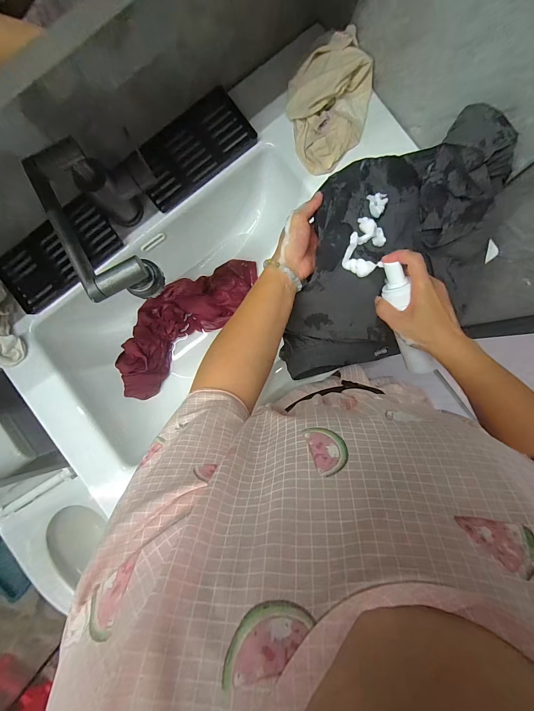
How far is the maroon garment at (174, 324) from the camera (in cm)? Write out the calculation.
Opposite edges: (255, 262), (125, 396)
Physical span ≈ 39.2 cm
Apparent span = √((255 − 125)² + (396 − 262)²) = 187 px
Focal length ≈ 300 px
Distance = focal length × physical span ÷ apparent span = 300 × 39.2 ÷ 187 = 62.9 cm
